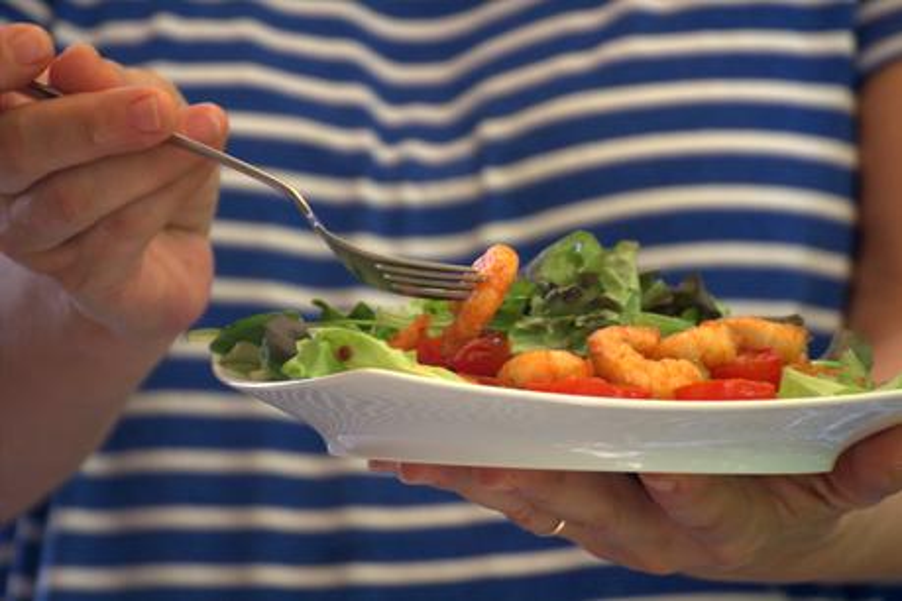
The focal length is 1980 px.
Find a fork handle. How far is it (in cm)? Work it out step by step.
Position in the image: (205, 152)
Edge pixels: (32, 81), (323, 226)
Span in pixels = sqrt((323 - 32)**2 + (226 - 81)**2) = 325 px
Real span ~ 11.8 cm
Depth = focal length * real span / span in pixels = 1980 * 11.8 / 325 = 71.9 cm
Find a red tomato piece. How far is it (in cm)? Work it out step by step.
Position in the image: (588, 387)
Edge pixels: (527, 385), (649, 393)
Span in pixels = sqrt((649 - 527)**2 + (393 - 385)**2) = 122 px
Real span ~ 4.2 cm
Depth = focal length * real span / span in pixels = 1980 * 4.2 / 122 = 68.2 cm
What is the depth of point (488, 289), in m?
0.761
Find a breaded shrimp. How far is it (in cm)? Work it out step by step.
Position in the image: (735, 340)
Edge pixels: (659, 344), (806, 336)
Span in pixels = sqrt((806 - 659)**2 + (344 - 336)**2) = 147 px
Real span ~ 5.6 cm
Depth = focal length * real span / span in pixels = 1980 * 5.6 / 147 = 75.4 cm
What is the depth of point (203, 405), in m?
0.991
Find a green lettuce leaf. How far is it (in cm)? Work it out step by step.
Position in the image: (352, 356)
Edge pixels: (297, 350), (460, 378)
Span in pixels = sqrt((460 - 297)**2 + (378 - 350)**2) = 165 px
Real span ~ 5.8 cm
Depth = focal length * real span / span in pixels = 1980 * 5.8 / 165 = 69.6 cm
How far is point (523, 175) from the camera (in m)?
1.014
